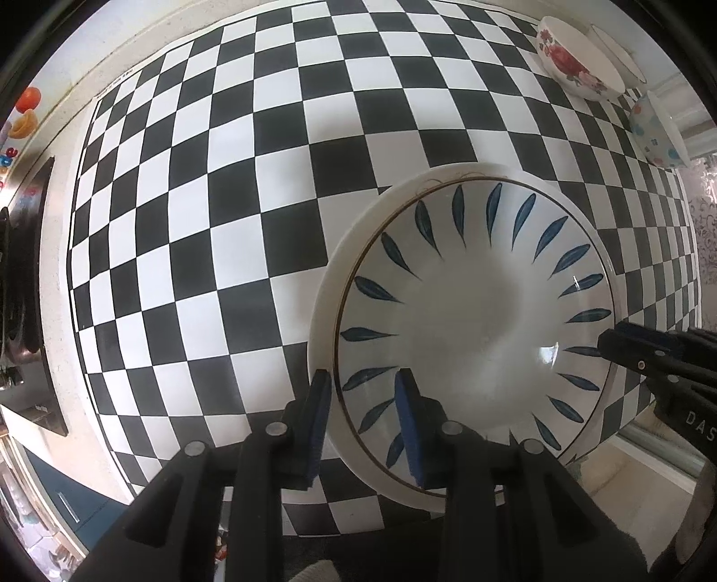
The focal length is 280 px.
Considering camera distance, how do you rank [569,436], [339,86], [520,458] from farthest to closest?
1. [339,86]
2. [569,436]
3. [520,458]

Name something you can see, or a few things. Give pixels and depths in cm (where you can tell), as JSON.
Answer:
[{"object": "stove", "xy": [22, 268]}, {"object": "checkered table", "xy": [224, 224], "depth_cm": 17.4}]

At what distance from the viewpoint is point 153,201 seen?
0.169m

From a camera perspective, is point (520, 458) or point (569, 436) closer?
point (520, 458)

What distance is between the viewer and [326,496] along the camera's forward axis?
184 mm

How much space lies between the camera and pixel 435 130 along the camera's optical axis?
176 mm

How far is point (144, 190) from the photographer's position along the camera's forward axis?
0.168 metres

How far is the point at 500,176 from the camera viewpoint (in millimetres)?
125

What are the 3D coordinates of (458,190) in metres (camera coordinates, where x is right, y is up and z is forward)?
(0.050, 0.059, 0.128)

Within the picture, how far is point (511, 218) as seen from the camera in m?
0.137

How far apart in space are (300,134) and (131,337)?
0.218m

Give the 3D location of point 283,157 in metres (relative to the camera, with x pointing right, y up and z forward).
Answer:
(-0.056, 0.106, 0.172)

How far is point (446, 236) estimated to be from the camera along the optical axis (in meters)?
0.140

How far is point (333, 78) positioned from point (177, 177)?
0.153 meters

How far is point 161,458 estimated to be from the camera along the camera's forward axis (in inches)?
7.19

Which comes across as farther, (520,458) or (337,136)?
(337,136)

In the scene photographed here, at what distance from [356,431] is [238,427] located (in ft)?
0.366

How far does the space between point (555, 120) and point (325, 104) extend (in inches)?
9.09
